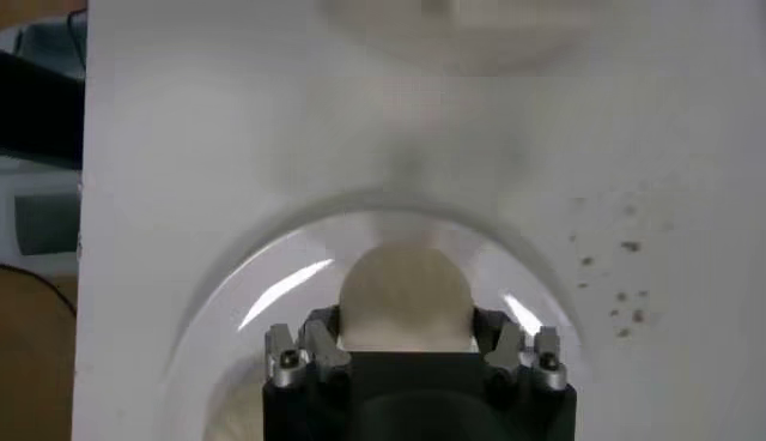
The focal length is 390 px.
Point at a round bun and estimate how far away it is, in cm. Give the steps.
Position in the image: (402, 294)
Opposite edges: (339, 297), (472, 297)
Size in pixels = 472 - 339 = 133 px
Actual size ~ 7.7 cm
Distance from the camera = focal length * actual size / size in pixels = 390 * 7.7 / 133 = 22.6 cm
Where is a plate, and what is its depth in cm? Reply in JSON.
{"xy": [239, 312], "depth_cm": 29.3}
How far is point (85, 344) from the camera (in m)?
0.299
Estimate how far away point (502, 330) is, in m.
0.192
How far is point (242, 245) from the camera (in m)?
0.312
